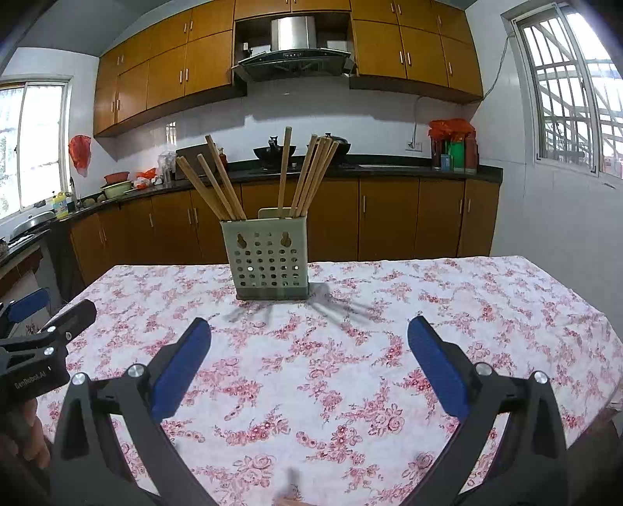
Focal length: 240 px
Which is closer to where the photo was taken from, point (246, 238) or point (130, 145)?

Point (246, 238).

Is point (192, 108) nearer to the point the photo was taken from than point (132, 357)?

No.

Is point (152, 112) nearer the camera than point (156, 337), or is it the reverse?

Point (156, 337).

